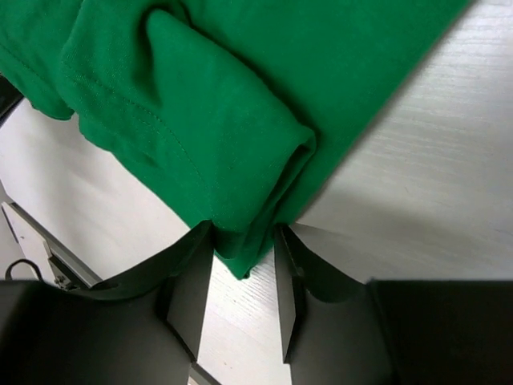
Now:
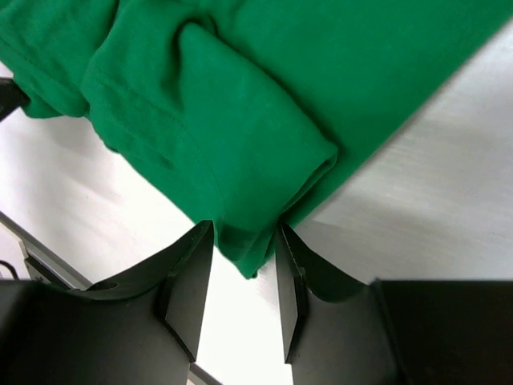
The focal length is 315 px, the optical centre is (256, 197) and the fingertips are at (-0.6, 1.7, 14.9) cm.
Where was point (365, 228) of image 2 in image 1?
[357, 225]
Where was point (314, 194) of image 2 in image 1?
[299, 187]
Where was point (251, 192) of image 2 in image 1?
[228, 186]
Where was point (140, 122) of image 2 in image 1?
[118, 119]
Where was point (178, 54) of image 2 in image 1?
[148, 44]
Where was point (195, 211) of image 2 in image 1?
[185, 209]
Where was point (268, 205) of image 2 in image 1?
[248, 201]
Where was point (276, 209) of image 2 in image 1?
[259, 204]
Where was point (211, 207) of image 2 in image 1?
[199, 204]
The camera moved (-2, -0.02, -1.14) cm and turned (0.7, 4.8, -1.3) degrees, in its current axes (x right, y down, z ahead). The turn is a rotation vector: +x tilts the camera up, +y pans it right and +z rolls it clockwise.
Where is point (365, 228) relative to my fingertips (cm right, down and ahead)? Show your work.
Same point in image 1: (357, 225)
Lens distortion: small
With the camera's turn undone = (357, 225) rotated by (-0.7, -4.8, 1.3) degrees = (328, 230)
Shift in x = 328 − 365 = -37 px
Pixels from centre = 328 − 256 = 72 px
Depth = (focal length × move right − pixels from centre × move ahead) ÷ shift = (315 × (-2) − 72 × (-1.14)) ÷ (-37) = (-630 − (-82.08)) ÷ (-37) = -547.92 ÷ (-37) = 14.8 cm
Right of the camera = (x − centre x) × depth ÷ focal length = (365 − 256) × 14.8 ÷ 315 = 5.1 cm
Down from the camera = (y − centre y) × depth ÷ focal length = (228 − 197) × 14.8 ÷ 315 = 1.5 cm
Offset = (right, down, depth) − fingertips = (5.1, 1.5, 14.8) − (-0.6, 1.7, 14.9) = (5.7, -0.2, -0.1) cm
Would closing now pinch that exact spot? no
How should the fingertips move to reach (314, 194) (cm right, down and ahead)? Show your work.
Same point in image 1: (299, 187)
Lens distortion: small
With the camera's turn undone = (299, 187) rotated by (-0.7, -4.8, 1.3) degrees = (273, 192)
Shift in x = 273 − 314 = -41 px
Pixels from centre = 273 − 256 = 17 px
Depth = (focal length × move right − pixels from centre × move ahead) ÷ shift = (315 × (-2) − 17 × (-1.14)) ÷ (-41) = (-630 − (-19.38)) ÷ (-41) = -610.62 ÷ (-41) = 14.9 cm
Right of the camera = (x − centre x) × depth ÷ focal length = (314 − 256) × 14.9 ÷ 315 = 2.7 cm
Down from the camera = (y − centre y) × depth ÷ focal length = (194 − 197) × 14.9 ÷ 315 = -0.1 cm
Offset = (right, down, depth) − fingertips = (2.7, -0.1, 14.9) − (-0.6, 1.7, 14.9) = (3.3, -1.8, 0.0) cm
Would closing now pinch that exact spot? maybe
